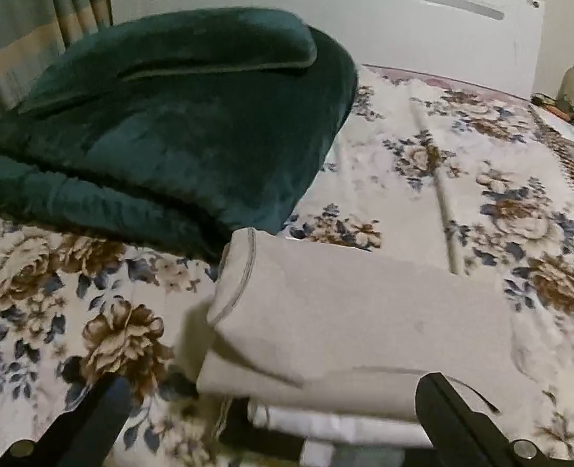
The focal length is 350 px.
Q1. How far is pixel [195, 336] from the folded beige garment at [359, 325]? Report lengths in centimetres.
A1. approx 23.7cm

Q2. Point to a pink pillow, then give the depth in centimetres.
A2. I can't answer that: there isn't a pink pillow in the photo.

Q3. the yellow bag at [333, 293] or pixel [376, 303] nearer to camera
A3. I don't see any yellow bag in this image.

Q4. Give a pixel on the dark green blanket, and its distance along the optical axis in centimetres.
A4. [166, 138], 50.0cm

